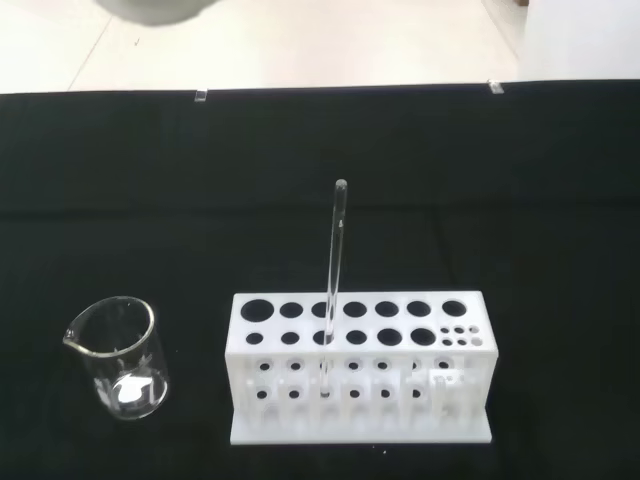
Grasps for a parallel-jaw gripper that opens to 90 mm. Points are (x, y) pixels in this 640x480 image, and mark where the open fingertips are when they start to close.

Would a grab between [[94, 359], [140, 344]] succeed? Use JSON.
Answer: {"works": false, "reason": "too_narrow"}

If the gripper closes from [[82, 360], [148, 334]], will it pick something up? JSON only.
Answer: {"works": false, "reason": "too_narrow"}

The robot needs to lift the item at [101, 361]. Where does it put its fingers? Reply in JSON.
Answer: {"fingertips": [[62, 366], [166, 328]]}

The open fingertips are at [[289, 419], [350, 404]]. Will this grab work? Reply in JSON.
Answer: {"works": false, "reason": "misses"}

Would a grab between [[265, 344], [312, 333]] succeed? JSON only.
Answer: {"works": false, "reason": "too_narrow"}

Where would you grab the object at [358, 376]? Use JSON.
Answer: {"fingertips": [[341, 172], [354, 242]]}

